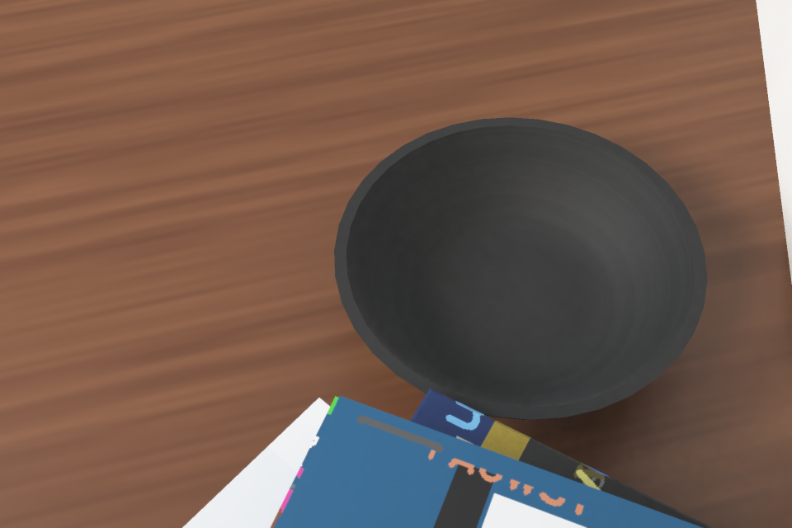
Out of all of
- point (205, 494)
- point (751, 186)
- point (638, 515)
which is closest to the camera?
point (638, 515)

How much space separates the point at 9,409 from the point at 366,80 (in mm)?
144

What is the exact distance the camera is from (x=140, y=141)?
0.290 meters

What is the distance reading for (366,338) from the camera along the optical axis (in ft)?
0.718

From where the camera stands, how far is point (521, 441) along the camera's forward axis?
199 mm

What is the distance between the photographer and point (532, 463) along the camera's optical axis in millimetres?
196

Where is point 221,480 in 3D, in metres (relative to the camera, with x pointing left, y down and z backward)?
(0.041, 0.051, -0.226)

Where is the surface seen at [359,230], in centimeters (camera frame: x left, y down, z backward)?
(0.9, -0.8, -24.1)

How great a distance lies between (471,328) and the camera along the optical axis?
9.62 inches

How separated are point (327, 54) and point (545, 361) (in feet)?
0.433

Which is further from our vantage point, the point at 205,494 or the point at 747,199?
the point at 747,199

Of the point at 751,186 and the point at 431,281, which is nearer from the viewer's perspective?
the point at 431,281

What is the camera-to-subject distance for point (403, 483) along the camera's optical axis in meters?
0.161

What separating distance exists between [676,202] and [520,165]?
0.143 feet

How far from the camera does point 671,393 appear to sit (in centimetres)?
23.7

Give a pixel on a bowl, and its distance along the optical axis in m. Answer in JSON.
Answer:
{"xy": [520, 267], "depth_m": 0.255}

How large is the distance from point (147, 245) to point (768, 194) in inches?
6.97

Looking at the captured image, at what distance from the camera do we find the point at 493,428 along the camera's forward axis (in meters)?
0.200
